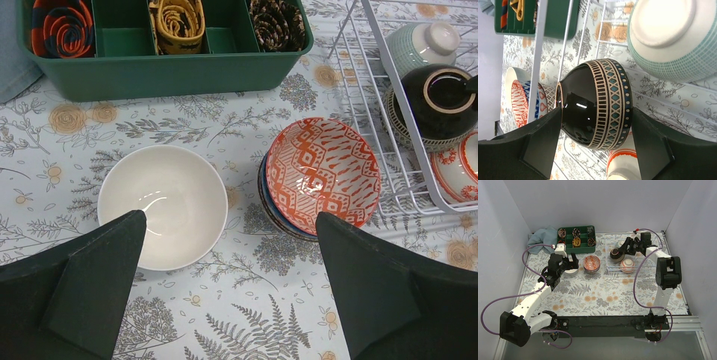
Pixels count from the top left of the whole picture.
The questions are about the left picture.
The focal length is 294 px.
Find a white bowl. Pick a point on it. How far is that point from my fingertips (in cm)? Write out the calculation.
Where the fingertips would meet: at (230, 218), depth ≈ 14.9 cm
White bowl: at (162, 206), depth ≈ 32.1 cm
Ahead = object depth - fingertip depth = 32.1 - 14.9 = 17.2 cm
Right of the fingertips ≈ -7.6 cm
Down from the fingertips ≈ 0.8 cm
Straight-line distance = sqrt(ahead^2 + right^2 + down^2) = sqrt(17.2^2 + (-7.6)^2 + 0.8^2) = 18.8 cm
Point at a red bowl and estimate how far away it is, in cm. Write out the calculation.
Pixel: (322, 174)
Edge pixels: (260, 196), (375, 159)
Size in the image = sqrt((375 - 260)^2 + (196 - 159)^2) = 121 px
True size ≈ 12.2 cm
Distance = focal length * true size / size in the image = 294 * 12.2 / 121 = 29.6 cm
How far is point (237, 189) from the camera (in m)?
0.35
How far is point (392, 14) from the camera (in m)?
0.52
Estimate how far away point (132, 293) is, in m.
0.30
